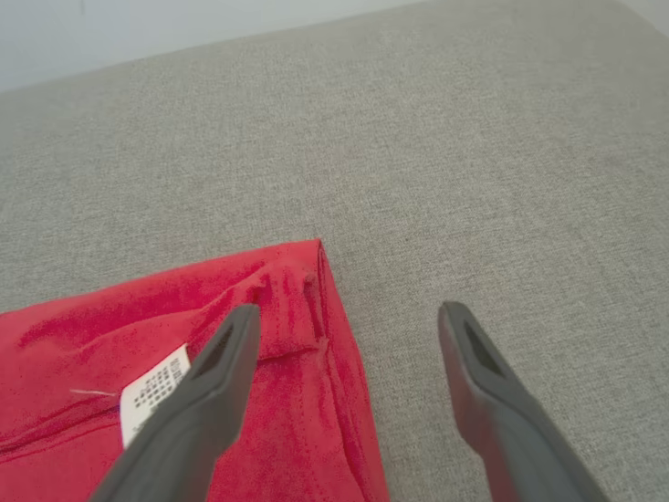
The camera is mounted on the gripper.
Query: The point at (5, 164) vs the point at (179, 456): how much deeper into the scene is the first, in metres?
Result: Around 0.216m, I think.
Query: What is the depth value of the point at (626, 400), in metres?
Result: It's 0.150m away.
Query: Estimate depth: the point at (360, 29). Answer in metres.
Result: Approximately 0.353m.
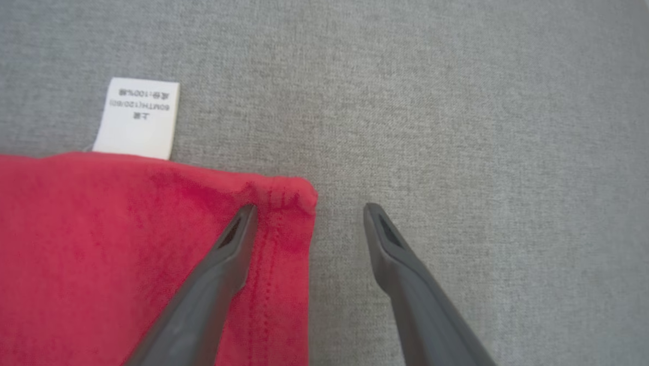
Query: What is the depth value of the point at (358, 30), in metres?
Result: It's 0.131m away.
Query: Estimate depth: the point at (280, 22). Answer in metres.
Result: Approximately 0.124m.
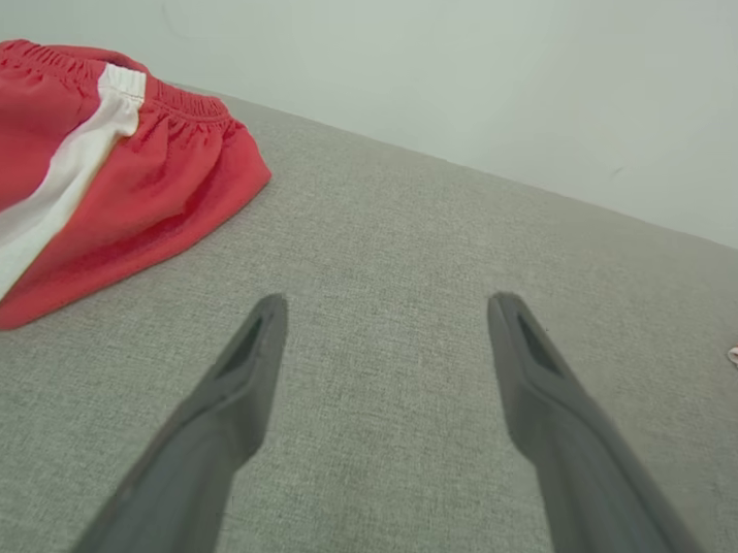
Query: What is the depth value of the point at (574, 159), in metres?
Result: It's 0.637m away.
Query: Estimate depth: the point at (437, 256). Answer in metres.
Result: Approximately 0.309m.
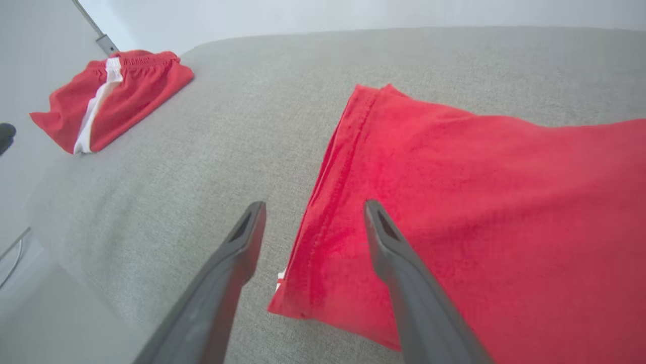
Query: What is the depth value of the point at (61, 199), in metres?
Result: It's 0.330m away.
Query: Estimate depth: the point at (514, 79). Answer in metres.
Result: Approximately 0.216m.
